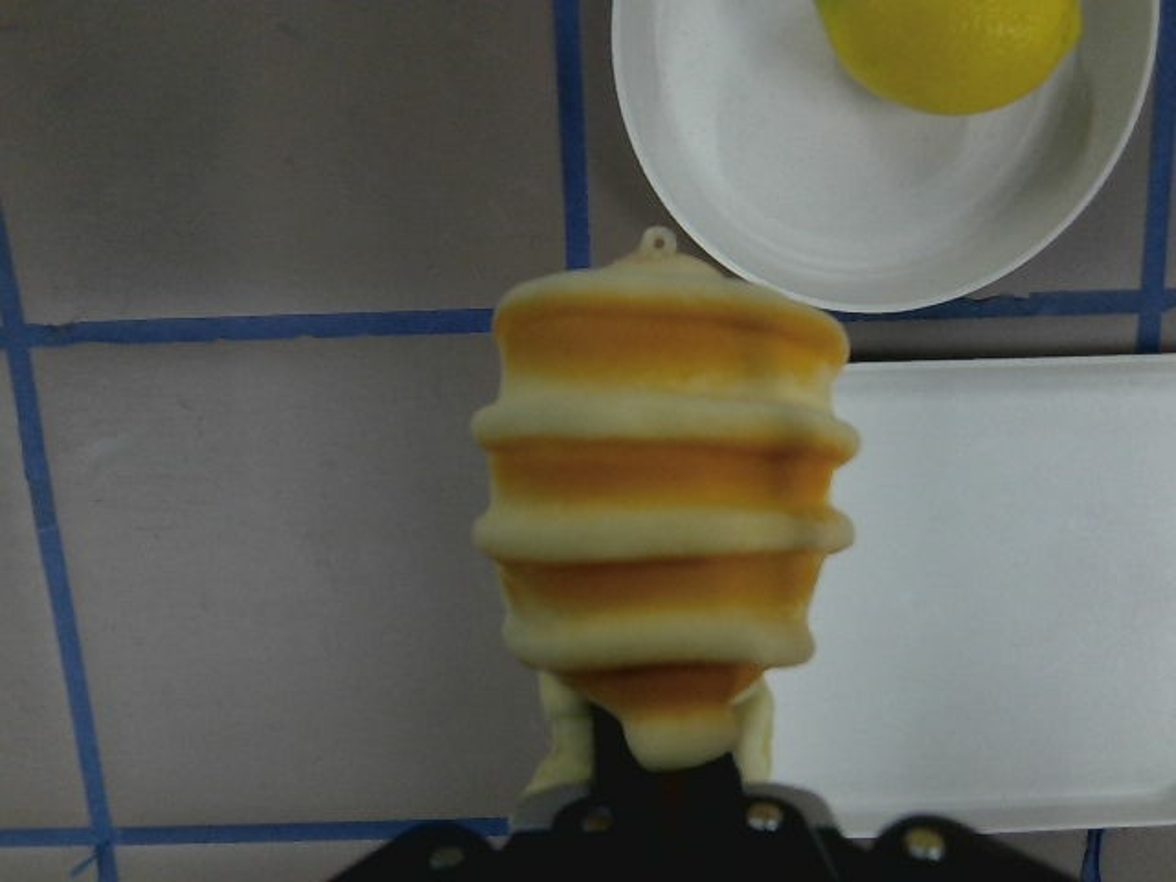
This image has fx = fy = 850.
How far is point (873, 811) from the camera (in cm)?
40.3
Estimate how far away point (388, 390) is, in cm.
36.2
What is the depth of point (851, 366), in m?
0.350
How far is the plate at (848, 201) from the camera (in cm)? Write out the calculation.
Real size ~ 18.1 cm
Edge pixels: (636, 156), (1119, 156)
Apparent size = 1119 - 636 = 483 px
Depth = focal length * real size / apparent size = 850 * 18.1 / 483 = 31.9 cm
